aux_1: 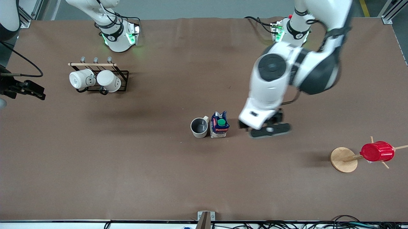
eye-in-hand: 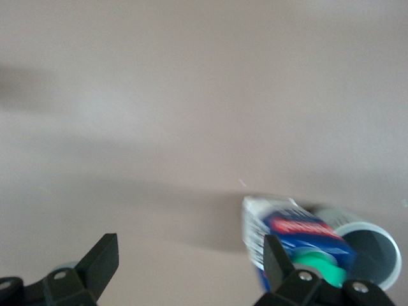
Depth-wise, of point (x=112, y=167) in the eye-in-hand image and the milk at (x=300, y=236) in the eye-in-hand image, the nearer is the milk at (x=300, y=236) in the eye-in-hand image.
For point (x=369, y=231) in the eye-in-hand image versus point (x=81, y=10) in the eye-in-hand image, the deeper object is point (x=81, y=10) in the eye-in-hand image.
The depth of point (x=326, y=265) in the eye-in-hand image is 22 centimetres.
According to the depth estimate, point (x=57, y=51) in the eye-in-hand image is 42 centimetres from the camera.
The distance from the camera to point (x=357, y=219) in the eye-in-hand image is 32 centimetres.
